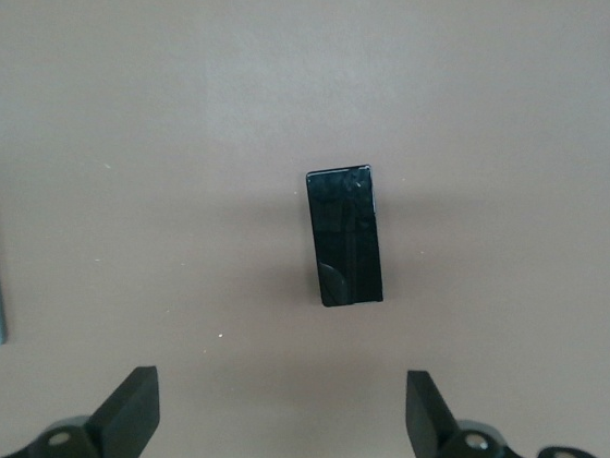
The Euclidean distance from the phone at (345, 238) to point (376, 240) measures 34 mm.
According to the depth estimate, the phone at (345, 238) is 472 mm from the camera.
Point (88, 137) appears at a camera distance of 463 mm.
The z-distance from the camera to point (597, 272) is 477 mm.
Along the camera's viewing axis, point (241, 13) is 431 mm out.
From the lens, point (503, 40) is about 428 mm away.
